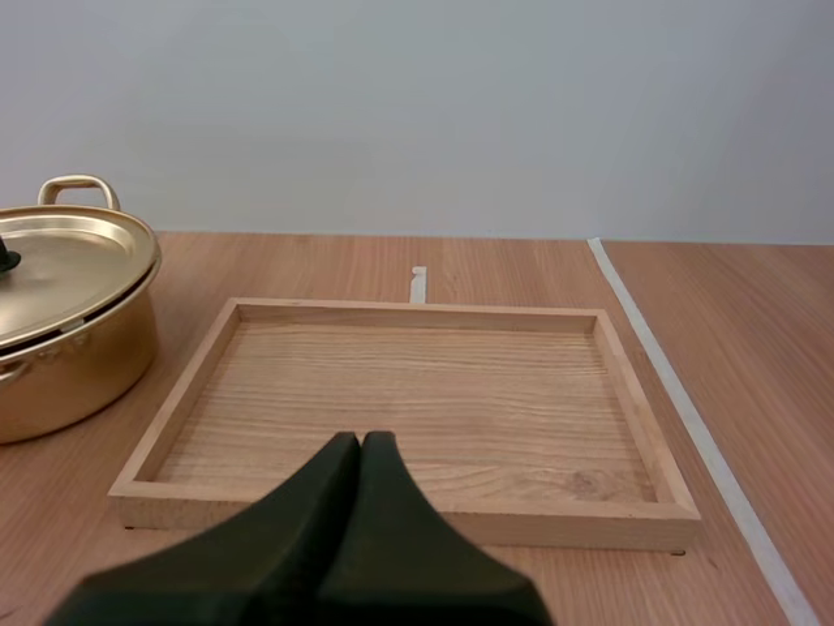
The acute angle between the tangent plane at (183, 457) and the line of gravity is 88°.
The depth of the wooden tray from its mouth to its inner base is 1.6 centimetres.
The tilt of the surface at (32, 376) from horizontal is 75°.
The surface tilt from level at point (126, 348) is 76°.
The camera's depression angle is 35°.
